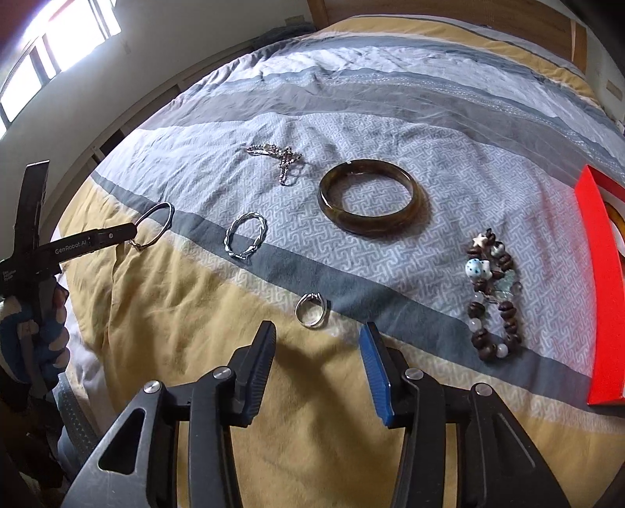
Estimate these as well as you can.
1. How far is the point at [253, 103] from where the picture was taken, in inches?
13.6 inches.
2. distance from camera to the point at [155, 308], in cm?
16.2 centimetres.
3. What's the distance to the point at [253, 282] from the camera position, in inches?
6.1 inches.
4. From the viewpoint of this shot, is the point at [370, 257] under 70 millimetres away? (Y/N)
N.
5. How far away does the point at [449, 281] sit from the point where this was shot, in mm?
126 millimetres.
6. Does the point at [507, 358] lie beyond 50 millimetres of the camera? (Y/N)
Y.
